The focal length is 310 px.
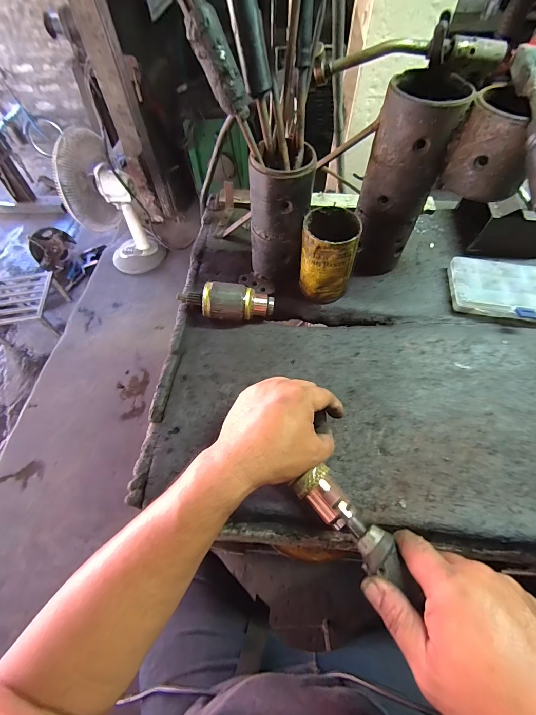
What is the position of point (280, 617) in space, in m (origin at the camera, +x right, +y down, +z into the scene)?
(0.038, 0.784, 0.931)

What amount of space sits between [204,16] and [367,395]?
424 mm

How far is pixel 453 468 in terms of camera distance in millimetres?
361

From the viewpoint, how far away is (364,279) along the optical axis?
50.3cm

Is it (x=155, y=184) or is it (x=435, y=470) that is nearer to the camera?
(x=435, y=470)

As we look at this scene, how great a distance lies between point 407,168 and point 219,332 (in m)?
0.313

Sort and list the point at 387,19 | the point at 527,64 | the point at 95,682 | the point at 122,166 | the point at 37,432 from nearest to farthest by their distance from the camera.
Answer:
the point at 95,682, the point at 527,64, the point at 387,19, the point at 37,432, the point at 122,166

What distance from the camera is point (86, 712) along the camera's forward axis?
240 mm

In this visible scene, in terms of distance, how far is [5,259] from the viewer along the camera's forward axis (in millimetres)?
2161

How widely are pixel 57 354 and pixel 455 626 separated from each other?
5.315ft

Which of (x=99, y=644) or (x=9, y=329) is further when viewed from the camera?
(x=9, y=329)

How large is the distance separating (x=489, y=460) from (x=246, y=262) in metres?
0.441

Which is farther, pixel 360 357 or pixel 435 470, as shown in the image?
pixel 360 357

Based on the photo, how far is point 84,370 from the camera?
4.497 feet

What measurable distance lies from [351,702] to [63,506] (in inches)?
45.93

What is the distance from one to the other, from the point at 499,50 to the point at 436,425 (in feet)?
1.369

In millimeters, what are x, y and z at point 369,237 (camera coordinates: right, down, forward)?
(148, -176, 451)

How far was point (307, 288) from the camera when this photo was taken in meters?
0.466

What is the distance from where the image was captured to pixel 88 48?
4.294 feet

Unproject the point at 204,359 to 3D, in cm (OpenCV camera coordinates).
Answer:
(-8.9, 0.3, 43.3)

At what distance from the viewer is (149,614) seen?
0.841 feet

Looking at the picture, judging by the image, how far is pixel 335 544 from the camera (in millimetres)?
374

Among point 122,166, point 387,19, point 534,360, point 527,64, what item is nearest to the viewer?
point 527,64
